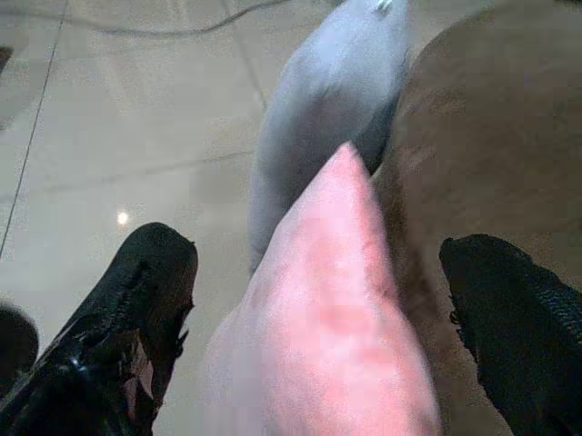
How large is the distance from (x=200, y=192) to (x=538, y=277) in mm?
752

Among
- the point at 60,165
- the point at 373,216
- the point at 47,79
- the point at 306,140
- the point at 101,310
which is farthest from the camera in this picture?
the point at 47,79

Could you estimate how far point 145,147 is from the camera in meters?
0.860

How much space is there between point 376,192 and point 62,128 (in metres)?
0.876

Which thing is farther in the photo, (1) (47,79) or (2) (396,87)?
(1) (47,79)

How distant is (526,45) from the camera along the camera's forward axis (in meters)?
0.311

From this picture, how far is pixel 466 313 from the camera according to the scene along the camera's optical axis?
0.292 ft

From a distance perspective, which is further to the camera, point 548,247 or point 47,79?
point 47,79

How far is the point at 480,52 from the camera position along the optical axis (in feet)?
1.048

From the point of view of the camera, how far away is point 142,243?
8.5cm

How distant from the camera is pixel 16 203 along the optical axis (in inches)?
30.66

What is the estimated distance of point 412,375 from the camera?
0.676 ft

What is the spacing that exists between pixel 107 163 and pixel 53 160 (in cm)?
13.1

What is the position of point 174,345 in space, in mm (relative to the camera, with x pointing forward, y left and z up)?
(77, 25, -27)

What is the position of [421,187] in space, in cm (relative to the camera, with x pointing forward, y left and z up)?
(25.4, -8.8, 1.9)

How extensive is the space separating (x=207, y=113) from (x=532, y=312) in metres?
0.935

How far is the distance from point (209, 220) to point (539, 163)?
0.604m

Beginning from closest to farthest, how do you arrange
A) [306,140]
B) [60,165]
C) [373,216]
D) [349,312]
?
1. [349,312]
2. [373,216]
3. [306,140]
4. [60,165]

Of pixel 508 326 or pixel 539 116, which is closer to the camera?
pixel 508 326

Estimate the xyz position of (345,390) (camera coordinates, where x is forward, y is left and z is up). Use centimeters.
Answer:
(19.4, -2.7, -9.1)

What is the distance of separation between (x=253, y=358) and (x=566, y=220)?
0.206 metres

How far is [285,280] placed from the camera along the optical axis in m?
0.266

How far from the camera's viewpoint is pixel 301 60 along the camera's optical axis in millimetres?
351
